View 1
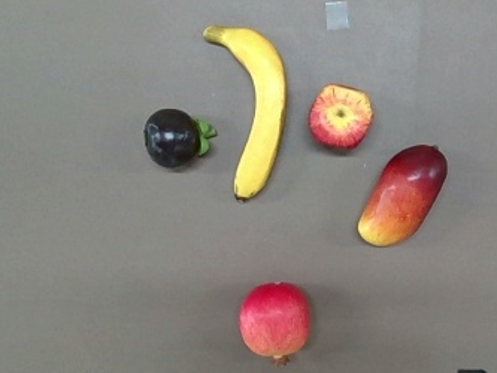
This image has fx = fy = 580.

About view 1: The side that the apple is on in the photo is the right.
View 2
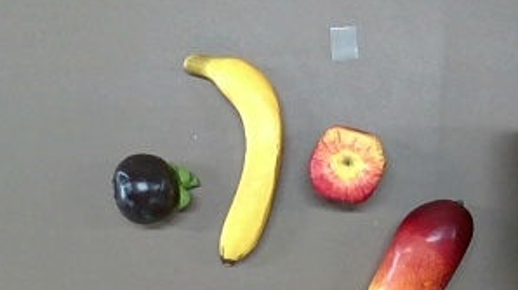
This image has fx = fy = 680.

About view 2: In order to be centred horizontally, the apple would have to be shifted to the left.
